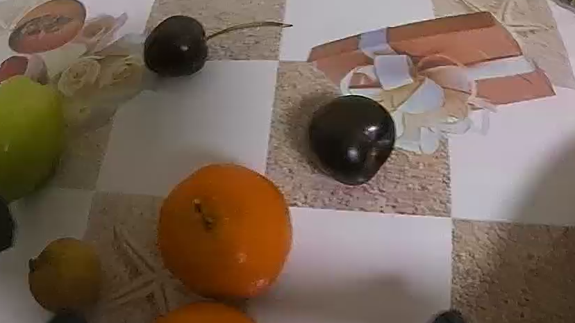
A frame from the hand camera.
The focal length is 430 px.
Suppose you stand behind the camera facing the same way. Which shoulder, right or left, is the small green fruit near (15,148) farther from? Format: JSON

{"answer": "right"}

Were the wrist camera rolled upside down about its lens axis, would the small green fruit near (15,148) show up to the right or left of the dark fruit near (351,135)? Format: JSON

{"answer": "right"}

